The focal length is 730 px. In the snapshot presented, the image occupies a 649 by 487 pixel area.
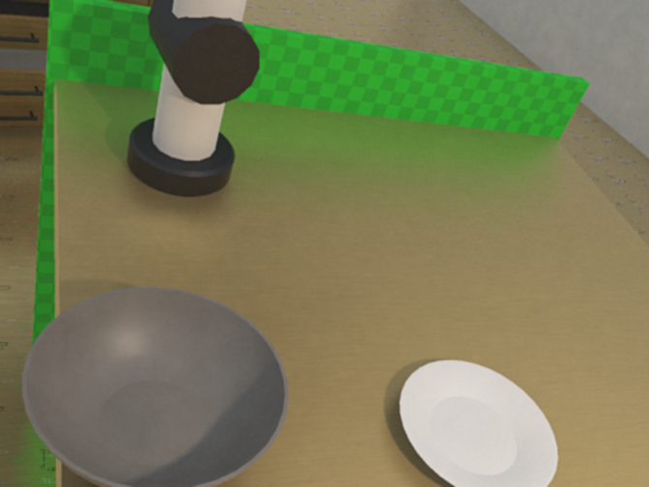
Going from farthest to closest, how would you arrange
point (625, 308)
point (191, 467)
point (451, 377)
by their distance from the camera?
point (625, 308), point (451, 377), point (191, 467)

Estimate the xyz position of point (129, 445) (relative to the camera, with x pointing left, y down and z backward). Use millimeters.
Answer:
(147, 153, -557)

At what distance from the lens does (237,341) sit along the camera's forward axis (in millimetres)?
619

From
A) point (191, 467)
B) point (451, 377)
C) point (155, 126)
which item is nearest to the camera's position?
point (191, 467)

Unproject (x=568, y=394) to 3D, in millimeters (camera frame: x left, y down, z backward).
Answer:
(-251, 155, -741)

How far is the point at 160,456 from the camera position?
557 mm

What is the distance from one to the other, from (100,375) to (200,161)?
0.985ft

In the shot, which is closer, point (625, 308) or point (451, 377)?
point (451, 377)

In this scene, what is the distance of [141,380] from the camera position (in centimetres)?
60.6

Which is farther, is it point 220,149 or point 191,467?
point 220,149

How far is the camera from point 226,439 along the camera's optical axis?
22.70 inches

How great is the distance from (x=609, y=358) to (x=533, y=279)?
0.427 ft

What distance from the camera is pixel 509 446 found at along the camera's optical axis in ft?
2.165

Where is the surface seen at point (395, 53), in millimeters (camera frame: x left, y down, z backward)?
(-101, -270, -1033)

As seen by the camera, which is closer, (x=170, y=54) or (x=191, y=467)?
(x=191, y=467)

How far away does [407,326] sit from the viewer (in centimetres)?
75.4

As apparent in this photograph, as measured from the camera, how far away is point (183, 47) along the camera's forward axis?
70.1 cm

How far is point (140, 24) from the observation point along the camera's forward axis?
910 mm

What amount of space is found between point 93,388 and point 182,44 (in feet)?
1.076

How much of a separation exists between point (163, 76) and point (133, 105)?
176 millimetres

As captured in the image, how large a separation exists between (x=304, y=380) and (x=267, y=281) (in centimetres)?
12.8

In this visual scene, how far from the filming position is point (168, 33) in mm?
722

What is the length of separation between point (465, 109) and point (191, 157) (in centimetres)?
50.3
